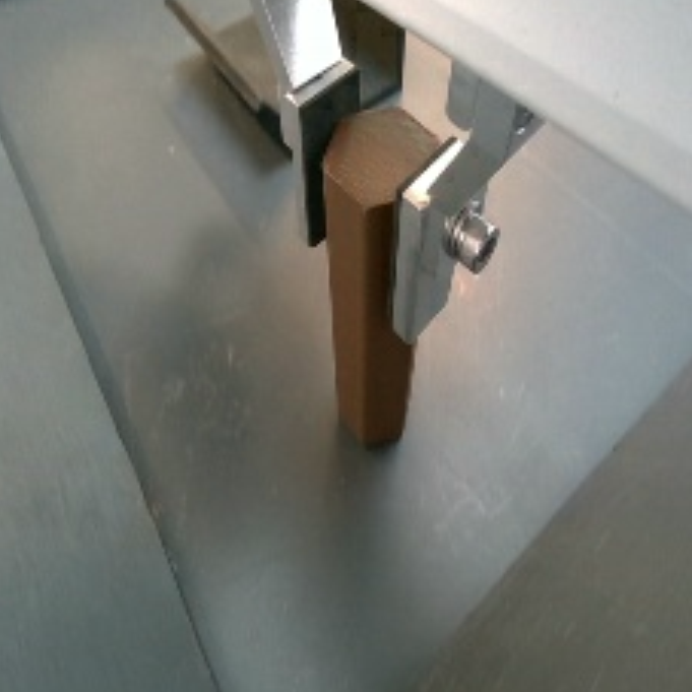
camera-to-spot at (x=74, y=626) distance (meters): 0.14
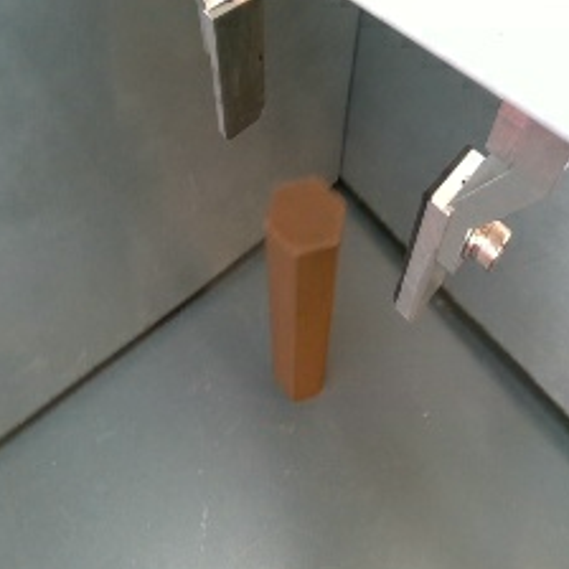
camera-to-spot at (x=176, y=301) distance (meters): 0.25
